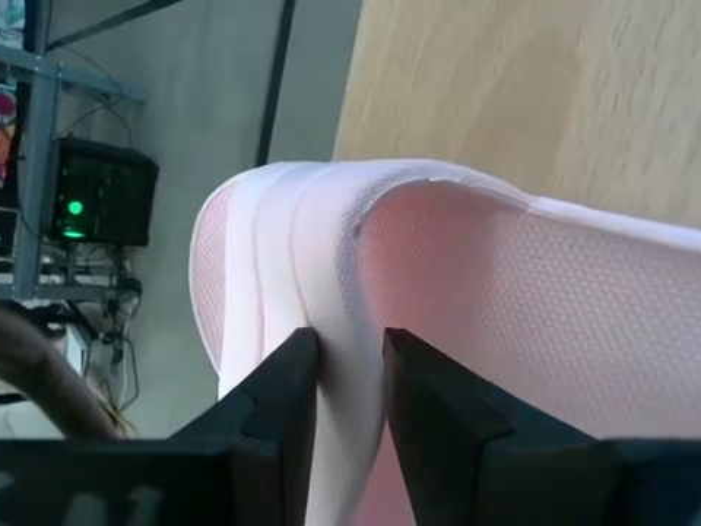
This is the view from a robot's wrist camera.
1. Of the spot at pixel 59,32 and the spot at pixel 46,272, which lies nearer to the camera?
the spot at pixel 46,272
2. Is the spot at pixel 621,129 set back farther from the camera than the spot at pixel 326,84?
no
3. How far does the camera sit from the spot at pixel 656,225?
approximately 0.4ft
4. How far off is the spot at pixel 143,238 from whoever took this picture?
approximately 7.9ft
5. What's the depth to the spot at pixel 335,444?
approximately 0.3ft
